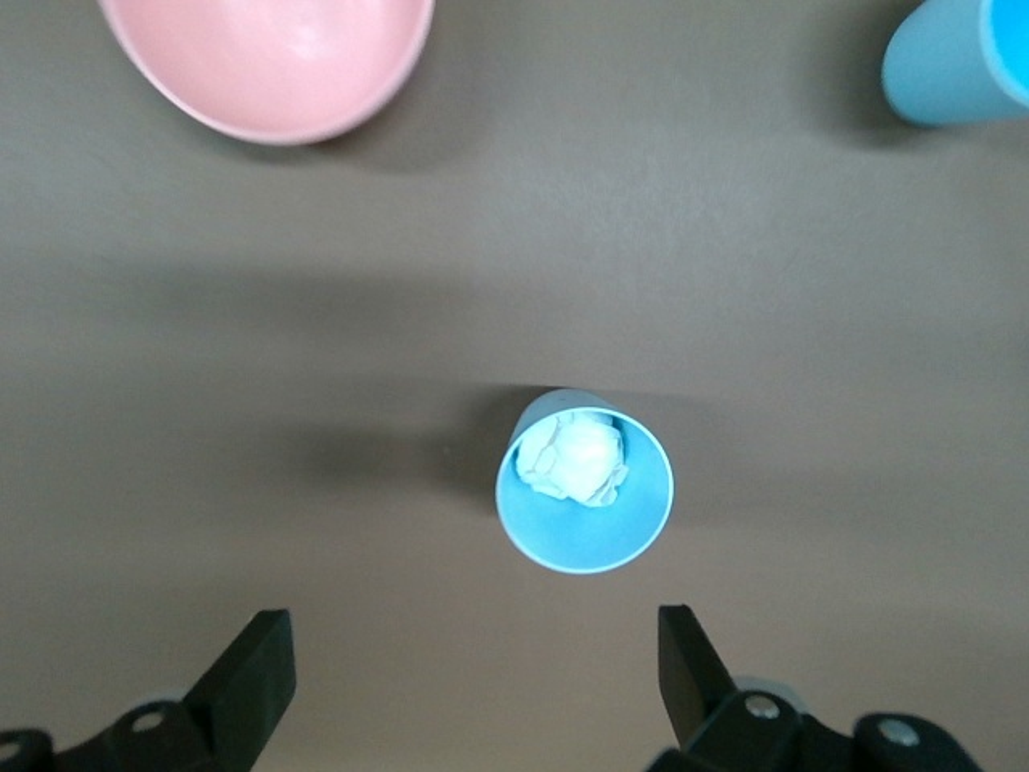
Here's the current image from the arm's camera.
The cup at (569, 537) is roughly 9 cm across.
